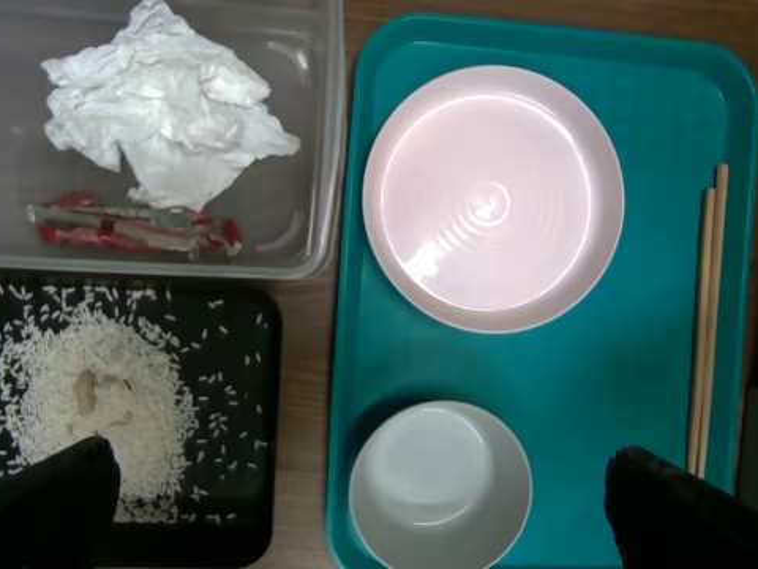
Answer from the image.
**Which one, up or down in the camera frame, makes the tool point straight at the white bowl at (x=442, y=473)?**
Down.

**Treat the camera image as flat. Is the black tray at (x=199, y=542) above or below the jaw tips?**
Below.

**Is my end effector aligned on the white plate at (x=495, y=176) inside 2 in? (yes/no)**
No.

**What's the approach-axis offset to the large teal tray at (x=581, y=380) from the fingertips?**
About 9.7 in.

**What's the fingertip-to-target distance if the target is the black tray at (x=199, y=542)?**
About 13.0 in.

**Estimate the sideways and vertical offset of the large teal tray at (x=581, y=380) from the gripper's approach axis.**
Right by 6.5 in / down by 6.4 in.

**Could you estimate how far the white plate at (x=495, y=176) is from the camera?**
About 14.8 in.

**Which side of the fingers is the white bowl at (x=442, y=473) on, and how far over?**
Right by 2.3 in.

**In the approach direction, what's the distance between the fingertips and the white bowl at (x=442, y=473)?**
About 8.1 in.

